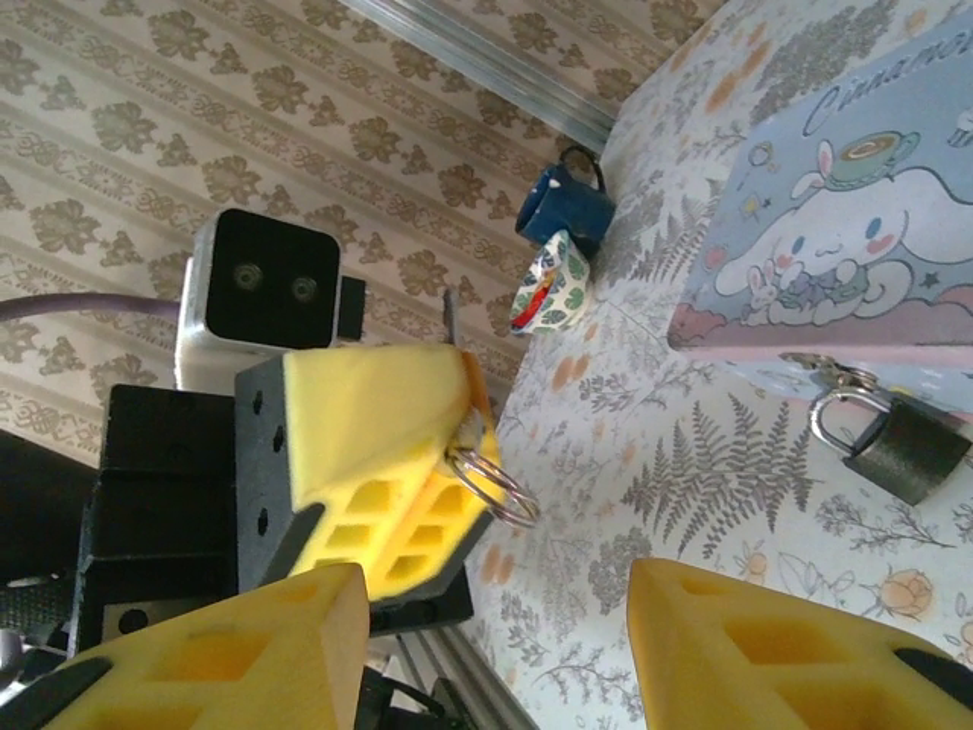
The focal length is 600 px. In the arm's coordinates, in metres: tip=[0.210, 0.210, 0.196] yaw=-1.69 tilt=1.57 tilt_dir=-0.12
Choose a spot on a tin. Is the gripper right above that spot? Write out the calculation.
Tin: at (852, 259)
Where the gripper would land: right of the image
Error right in the image ≈ 0.075 m (measured parallel to the ground, though from here the point appears left of the landing spot)
Error up in the image ≈ 0.132 m
Image right, in the arm's axes = (cos(yaw), sin(yaw)) = (cos(-1.69), sin(-1.69)) = (-0.119, -0.993)
Image up, in the arm's axes = (-sin(yaw), cos(yaw)) = (0.993, -0.119)
Move = error right · image right + error up · image up = 0.075 · (-0.119, -0.993) + 0.132 · (0.993, -0.119) = (0.122, -0.090) m
Target = tip + move = (0.210, 0.210) + (0.122, -0.090) = (0.332, 0.120) m
Length of the move = √(0.122² + (-0.090)²) = 0.152 m
Lined up (within 0.02 m)? 0.152 ≥ 0.02, so no
